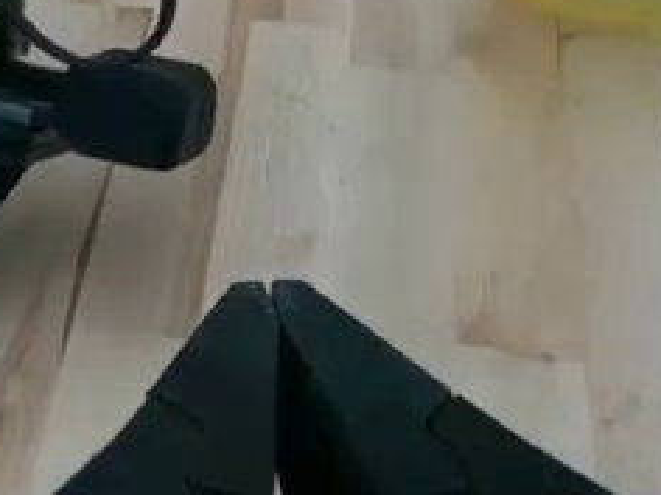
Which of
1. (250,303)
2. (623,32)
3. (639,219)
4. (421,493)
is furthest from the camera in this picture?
(623,32)

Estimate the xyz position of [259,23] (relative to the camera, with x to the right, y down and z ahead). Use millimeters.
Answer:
(-32, -99, 392)

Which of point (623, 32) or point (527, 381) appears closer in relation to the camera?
point (527, 381)

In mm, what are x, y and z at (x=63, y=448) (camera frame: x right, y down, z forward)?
(-86, 64, 288)

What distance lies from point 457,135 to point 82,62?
16.8cm

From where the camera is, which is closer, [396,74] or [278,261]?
[278,261]

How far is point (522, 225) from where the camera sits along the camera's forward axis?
1.157 ft

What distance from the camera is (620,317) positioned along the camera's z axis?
0.34 m

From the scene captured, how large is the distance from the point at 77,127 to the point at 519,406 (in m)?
0.17

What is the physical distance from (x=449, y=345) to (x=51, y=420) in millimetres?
136

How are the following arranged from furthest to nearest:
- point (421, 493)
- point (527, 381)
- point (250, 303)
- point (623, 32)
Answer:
point (623, 32)
point (527, 381)
point (250, 303)
point (421, 493)

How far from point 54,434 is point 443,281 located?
0.476 ft

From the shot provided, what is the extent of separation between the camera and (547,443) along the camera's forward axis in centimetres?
31.1

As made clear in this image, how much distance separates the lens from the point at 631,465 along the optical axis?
1.019 feet

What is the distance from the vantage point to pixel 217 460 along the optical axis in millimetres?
65

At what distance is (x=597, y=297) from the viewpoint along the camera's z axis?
0.34 metres

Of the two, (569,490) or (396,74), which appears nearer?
(569,490)

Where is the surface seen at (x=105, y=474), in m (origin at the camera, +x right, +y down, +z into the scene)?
(-0.016, 0.016, 0.062)

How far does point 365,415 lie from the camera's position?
0.07m

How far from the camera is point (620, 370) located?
32.7cm

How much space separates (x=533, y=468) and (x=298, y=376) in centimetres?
2.5

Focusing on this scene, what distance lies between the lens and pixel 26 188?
336 millimetres
